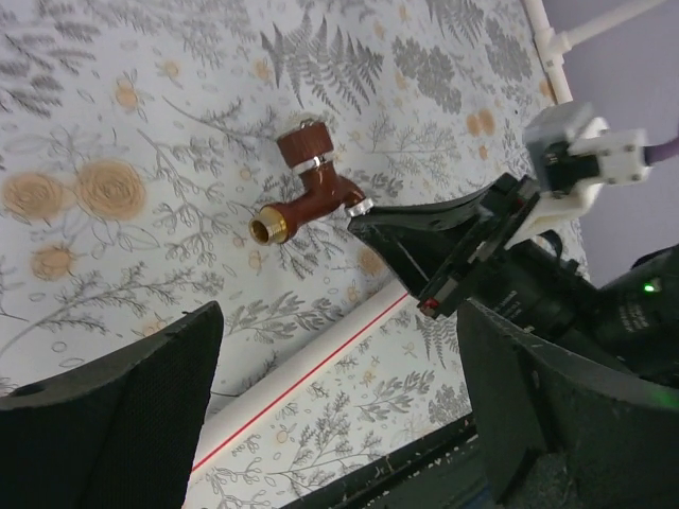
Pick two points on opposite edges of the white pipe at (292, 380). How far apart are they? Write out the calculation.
True size ≈ 2.3 cm
Edges: (281, 367), (300, 391)
Apparent size = √((300 − 281)² + (391 − 367)²) = 31 px
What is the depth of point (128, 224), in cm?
26.4
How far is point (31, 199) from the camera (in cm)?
23.3
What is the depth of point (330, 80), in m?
0.398
